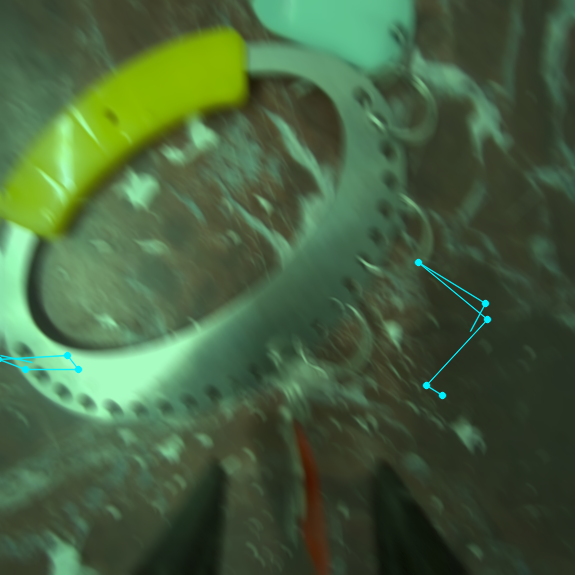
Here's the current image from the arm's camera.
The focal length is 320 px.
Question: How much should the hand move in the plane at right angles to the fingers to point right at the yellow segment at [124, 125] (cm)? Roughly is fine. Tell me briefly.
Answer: 5cm left and 9cm up in the gripper's own frame.

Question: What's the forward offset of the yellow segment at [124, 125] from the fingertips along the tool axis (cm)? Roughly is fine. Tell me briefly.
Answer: Still 4cm.

